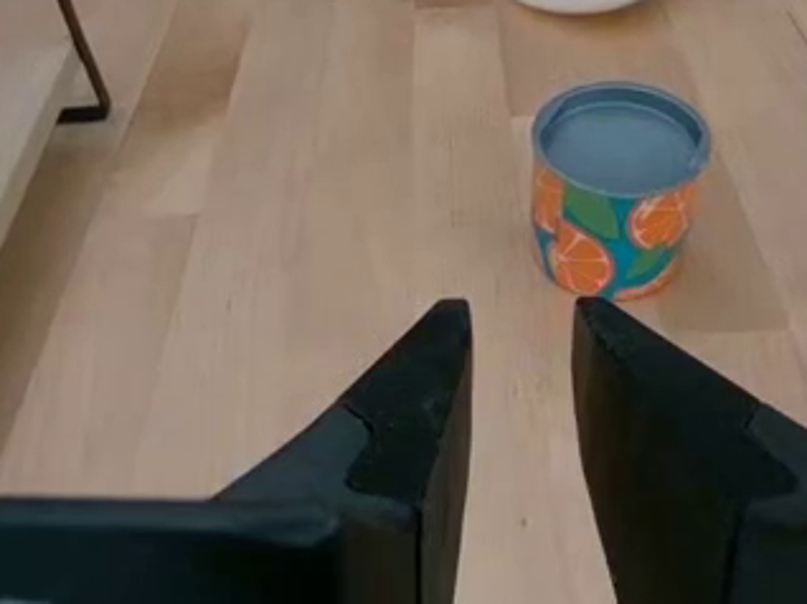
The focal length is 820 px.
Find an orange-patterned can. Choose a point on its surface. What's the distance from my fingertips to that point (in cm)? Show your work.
Where the fingertips would meet: at (517, 330), depth ≈ 11.0 cm
Orange-patterned can: at (620, 191), depth ≈ 28.8 cm
Forward = object depth - fingertip depth = 28.8 - 11.0 = 17.8 cm
Right of the fingertips ≈ 5.3 cm
Down from the fingertips ≈ -1.7 cm
Distance = √(forward² + right² + down²) = √(17.8² + 5.3² + (-1.7)²) = 18.6 cm
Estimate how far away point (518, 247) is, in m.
0.34
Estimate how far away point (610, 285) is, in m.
0.31
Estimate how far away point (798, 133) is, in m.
0.38
